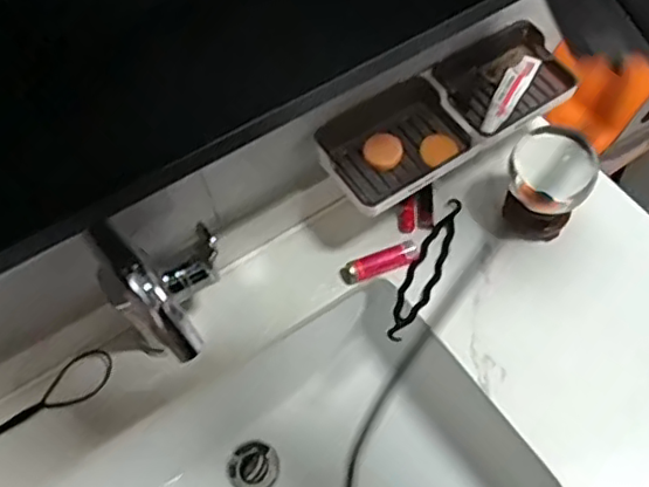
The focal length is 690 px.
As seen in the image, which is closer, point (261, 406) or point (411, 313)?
point (411, 313)

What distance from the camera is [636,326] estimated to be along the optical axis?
69.5 centimetres

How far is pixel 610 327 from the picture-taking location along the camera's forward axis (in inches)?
27.52

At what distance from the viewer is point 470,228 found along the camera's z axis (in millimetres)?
748

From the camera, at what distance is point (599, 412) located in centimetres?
64.9

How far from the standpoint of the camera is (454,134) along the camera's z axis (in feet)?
2.291

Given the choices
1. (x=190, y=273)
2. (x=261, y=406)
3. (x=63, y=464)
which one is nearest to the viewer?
(x=190, y=273)

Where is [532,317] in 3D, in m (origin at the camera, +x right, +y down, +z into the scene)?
(0.216, 0.077, 0.705)

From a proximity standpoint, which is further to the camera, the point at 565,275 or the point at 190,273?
the point at 565,275

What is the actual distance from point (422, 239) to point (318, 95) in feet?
1.125

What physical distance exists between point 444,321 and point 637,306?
206mm

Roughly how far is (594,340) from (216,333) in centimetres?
38.2

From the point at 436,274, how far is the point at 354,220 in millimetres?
109

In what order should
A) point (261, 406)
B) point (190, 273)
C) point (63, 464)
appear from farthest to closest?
1. point (261, 406)
2. point (63, 464)
3. point (190, 273)

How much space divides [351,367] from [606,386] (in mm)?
299

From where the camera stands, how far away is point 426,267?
0.729 meters

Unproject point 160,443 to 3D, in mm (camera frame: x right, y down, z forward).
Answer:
(-178, 219, 770)

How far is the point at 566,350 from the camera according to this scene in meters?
0.687

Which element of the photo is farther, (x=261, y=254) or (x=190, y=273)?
(x=261, y=254)

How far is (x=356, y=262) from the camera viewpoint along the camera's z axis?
2.360 ft

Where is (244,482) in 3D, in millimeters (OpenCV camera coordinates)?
(-91, 275, 799)

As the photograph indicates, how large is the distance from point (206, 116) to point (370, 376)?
363 mm

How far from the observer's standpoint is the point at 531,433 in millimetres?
638
